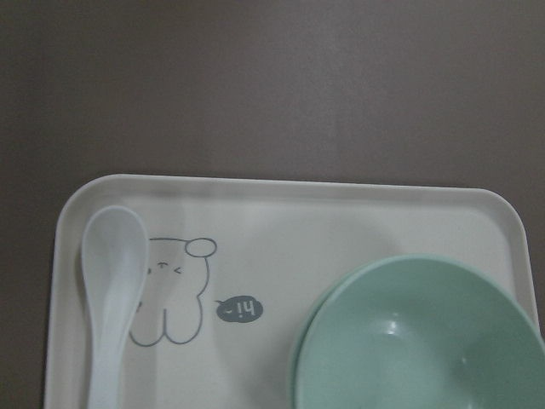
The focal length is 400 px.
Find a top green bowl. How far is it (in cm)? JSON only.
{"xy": [415, 332], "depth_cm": 23.8}
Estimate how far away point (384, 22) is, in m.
0.310
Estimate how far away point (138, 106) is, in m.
0.258
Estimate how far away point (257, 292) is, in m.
0.246
